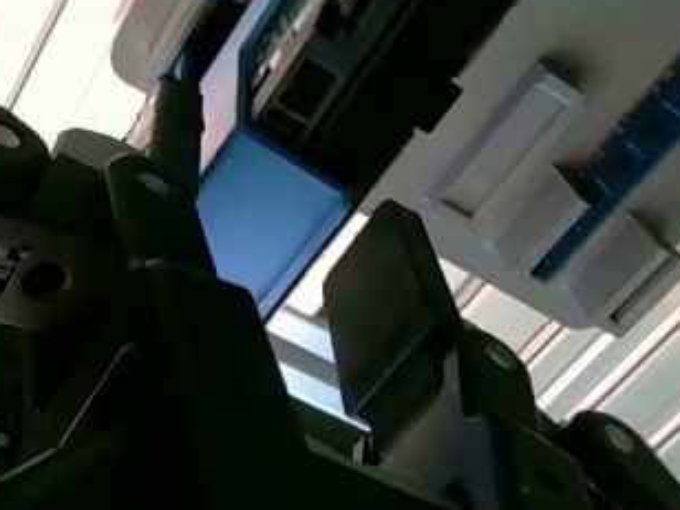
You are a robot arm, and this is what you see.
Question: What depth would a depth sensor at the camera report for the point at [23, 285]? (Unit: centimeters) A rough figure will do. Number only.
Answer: 10

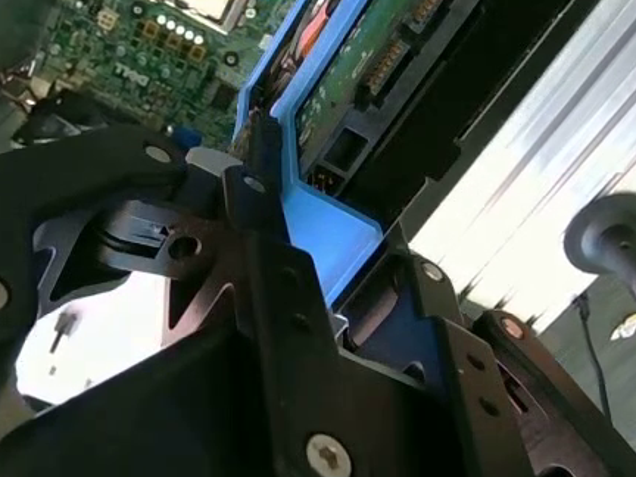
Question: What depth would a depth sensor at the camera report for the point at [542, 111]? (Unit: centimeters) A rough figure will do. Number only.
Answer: 48

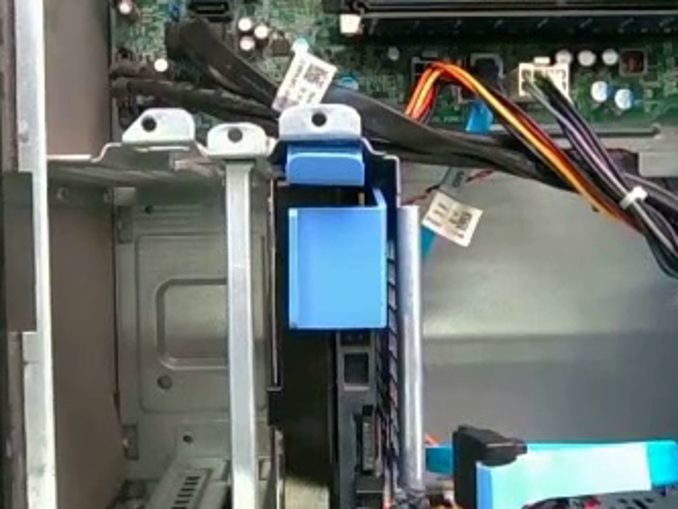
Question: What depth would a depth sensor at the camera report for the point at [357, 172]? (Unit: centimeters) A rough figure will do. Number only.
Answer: 17

